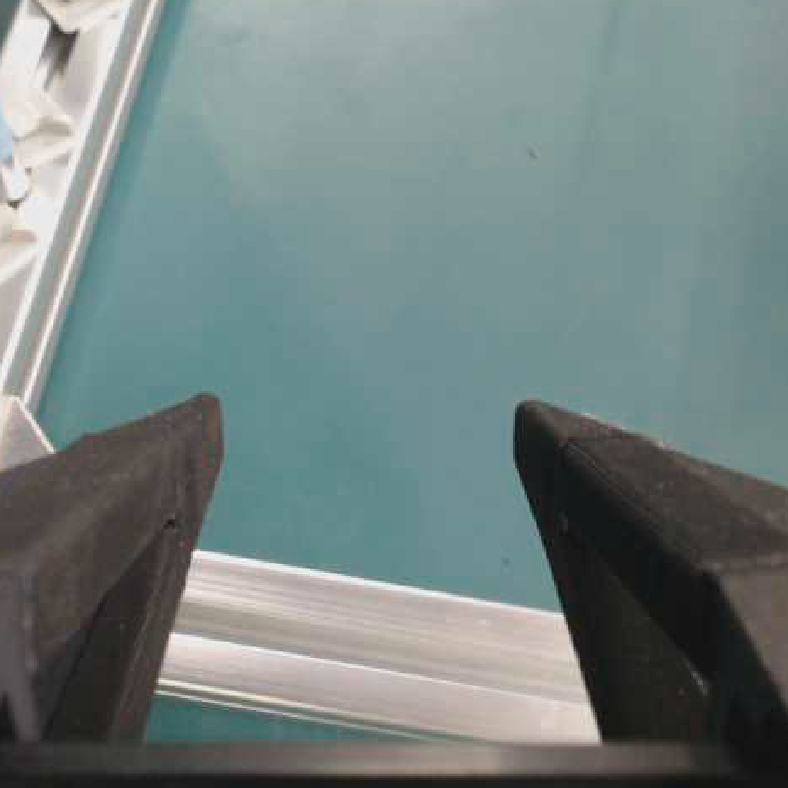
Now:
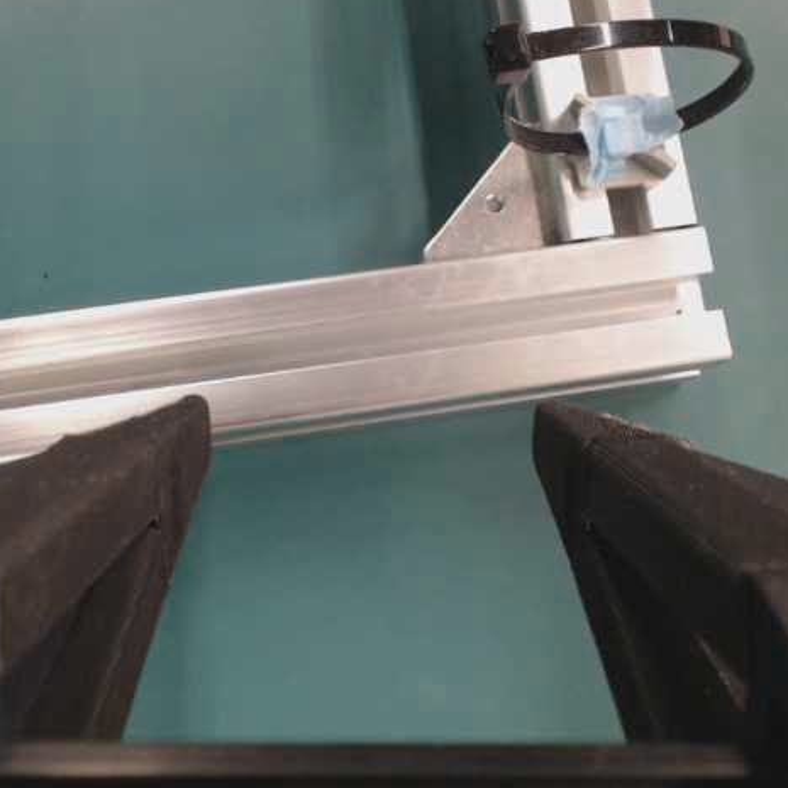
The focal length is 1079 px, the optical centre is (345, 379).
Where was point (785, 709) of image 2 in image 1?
on the gripper
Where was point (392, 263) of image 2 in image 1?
out of view
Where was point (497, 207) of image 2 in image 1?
out of view
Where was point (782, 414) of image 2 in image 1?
out of view
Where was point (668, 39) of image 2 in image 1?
out of view
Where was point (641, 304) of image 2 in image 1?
out of view
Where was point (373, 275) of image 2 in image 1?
out of view
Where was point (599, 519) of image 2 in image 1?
on the gripper
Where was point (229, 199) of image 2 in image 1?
hidden
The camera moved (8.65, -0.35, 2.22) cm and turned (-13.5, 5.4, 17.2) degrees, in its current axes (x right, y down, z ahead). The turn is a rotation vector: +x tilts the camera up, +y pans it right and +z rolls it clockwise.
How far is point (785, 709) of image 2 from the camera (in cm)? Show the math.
Match in image 1: it moves with the camera, so can't triangulate
Estimated depth ≈ 8.8 cm
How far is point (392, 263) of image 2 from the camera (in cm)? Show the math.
Match in image 1: out of view, so can't triangulate
Estimated depth ≈ 25.4 cm
